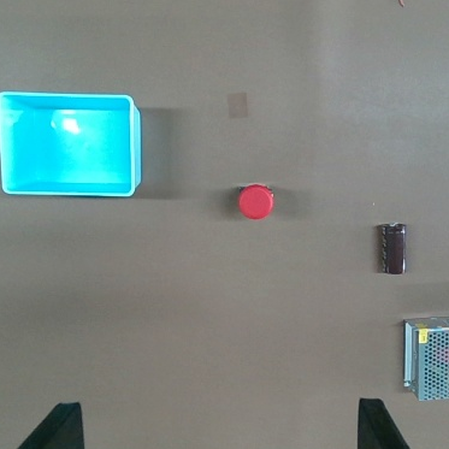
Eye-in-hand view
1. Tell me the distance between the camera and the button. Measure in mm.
523 millimetres
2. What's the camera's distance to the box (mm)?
551 millimetres
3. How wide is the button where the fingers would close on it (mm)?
40 millimetres
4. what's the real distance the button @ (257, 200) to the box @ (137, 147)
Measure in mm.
157 millimetres
